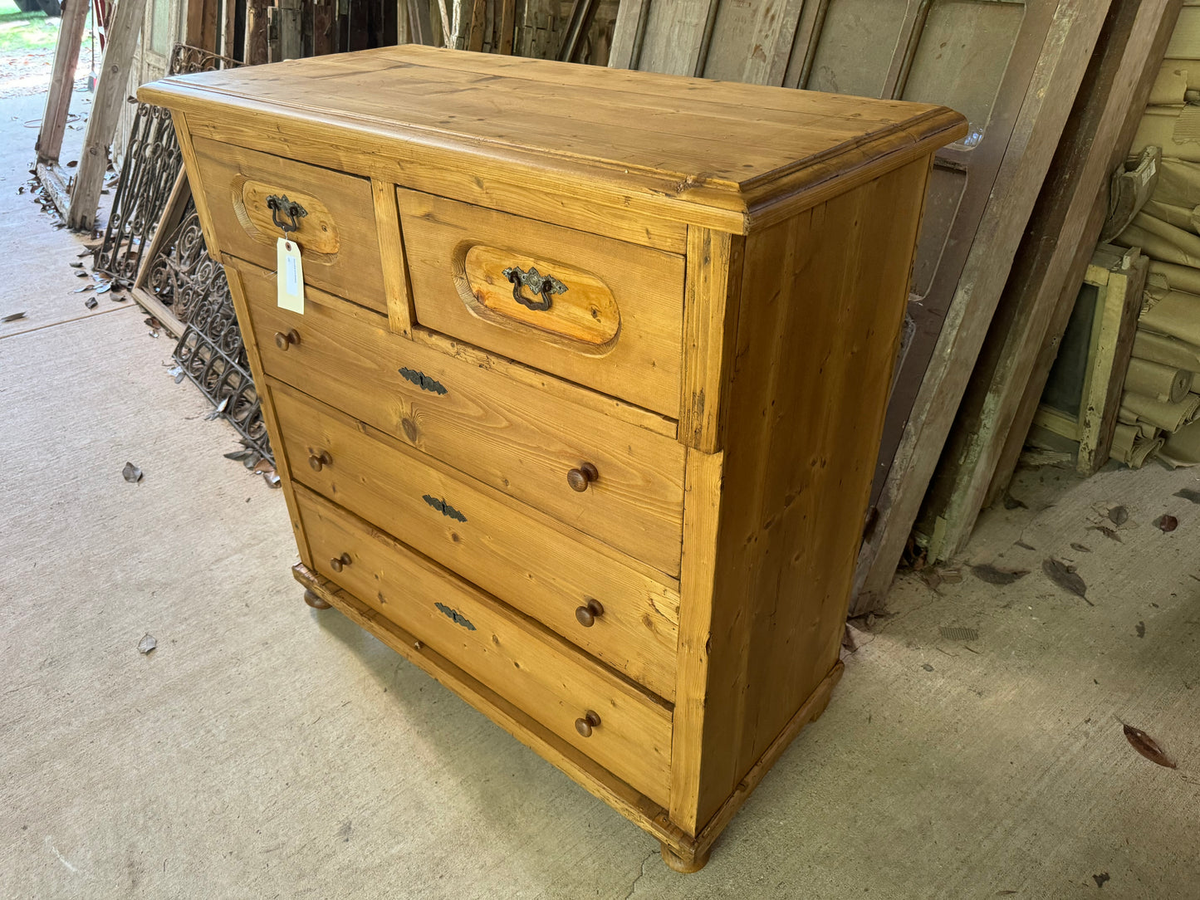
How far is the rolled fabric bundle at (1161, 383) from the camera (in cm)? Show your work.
Edge pixels: (1126, 373), (1189, 390)
Physical size ≈ 19.5 cm
Apparent size = sqrt((1189 - 1126)^2 + (390 - 373)^2) = 65 px
Focal length ≈ 840 px
Distance from the camera = focal length * physical size / apparent size = 840 * 19.5 / 65 = 252.0 cm
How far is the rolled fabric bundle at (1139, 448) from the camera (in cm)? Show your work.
Edge pixels: (1116, 425), (1161, 445)
Physical size ≈ 16.1 cm
Apparent size = sqrt((1161 - 1116)^2 + (445 - 425)^2) = 49 px
Distance from the camera = focal length * physical size / apparent size = 840 * 16.1 / 49 = 276.0 cm
